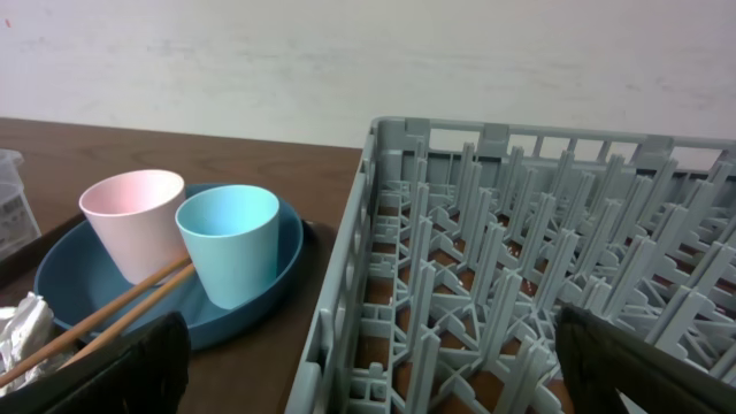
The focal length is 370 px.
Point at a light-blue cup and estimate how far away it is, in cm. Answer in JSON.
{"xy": [228, 216], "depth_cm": 31.4}
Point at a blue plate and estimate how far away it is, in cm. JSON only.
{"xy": [81, 282], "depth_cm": 30.6}
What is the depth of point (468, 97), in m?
0.550
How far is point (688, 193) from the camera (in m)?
0.427
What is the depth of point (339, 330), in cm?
21.3
